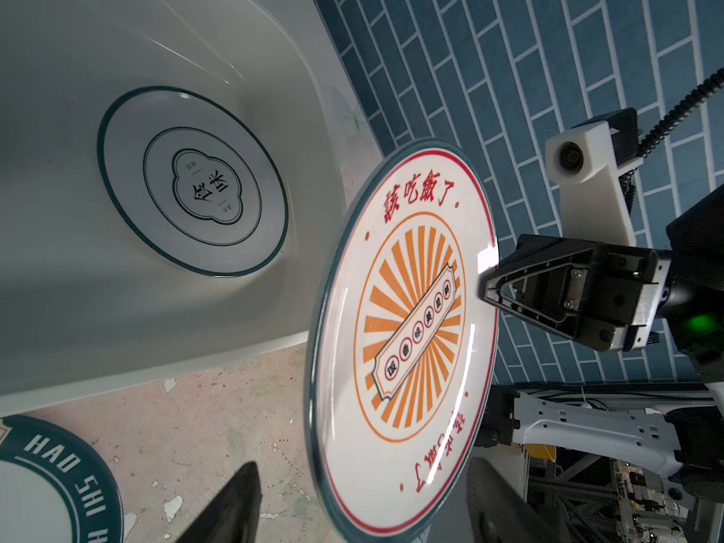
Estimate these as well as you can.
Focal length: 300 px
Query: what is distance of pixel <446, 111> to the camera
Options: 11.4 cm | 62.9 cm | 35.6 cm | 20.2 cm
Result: 62.9 cm
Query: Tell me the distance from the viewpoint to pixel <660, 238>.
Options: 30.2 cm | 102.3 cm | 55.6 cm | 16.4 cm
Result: 55.6 cm
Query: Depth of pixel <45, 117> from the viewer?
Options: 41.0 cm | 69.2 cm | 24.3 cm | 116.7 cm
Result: 24.3 cm
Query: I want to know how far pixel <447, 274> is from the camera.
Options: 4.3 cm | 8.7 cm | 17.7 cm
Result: 17.7 cm
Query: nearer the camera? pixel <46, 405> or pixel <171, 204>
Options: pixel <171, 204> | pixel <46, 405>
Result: pixel <46, 405>
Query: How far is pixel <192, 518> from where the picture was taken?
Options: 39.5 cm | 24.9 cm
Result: 24.9 cm
